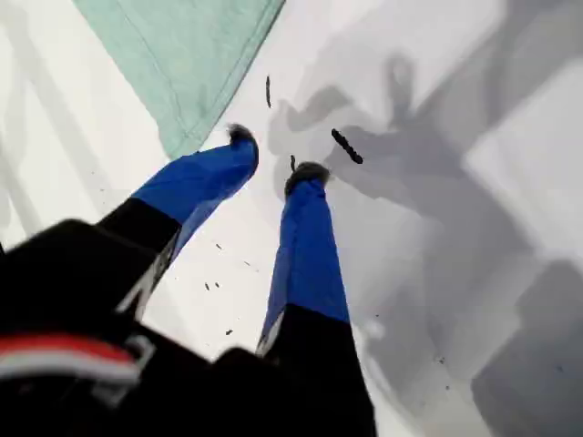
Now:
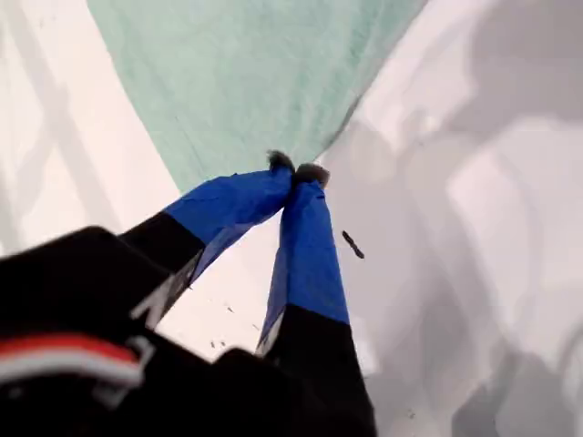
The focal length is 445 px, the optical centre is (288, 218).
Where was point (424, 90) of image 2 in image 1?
out of view
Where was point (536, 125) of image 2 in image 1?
out of view
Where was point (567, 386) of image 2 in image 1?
out of view
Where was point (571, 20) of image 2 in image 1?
out of view
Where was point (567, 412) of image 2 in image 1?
out of view
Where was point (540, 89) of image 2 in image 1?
out of view
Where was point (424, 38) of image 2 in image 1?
out of view
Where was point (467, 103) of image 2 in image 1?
out of view
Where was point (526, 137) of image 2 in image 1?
out of view
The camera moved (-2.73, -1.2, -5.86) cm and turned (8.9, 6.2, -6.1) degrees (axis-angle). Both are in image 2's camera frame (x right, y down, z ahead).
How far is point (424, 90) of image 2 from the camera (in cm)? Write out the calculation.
Same point in image 1: out of view, so can't triangulate
Depth ≈ 19.4 cm
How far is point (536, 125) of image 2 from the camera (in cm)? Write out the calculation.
Same point in image 1: out of view, so can't triangulate
Depth ≈ 16.9 cm
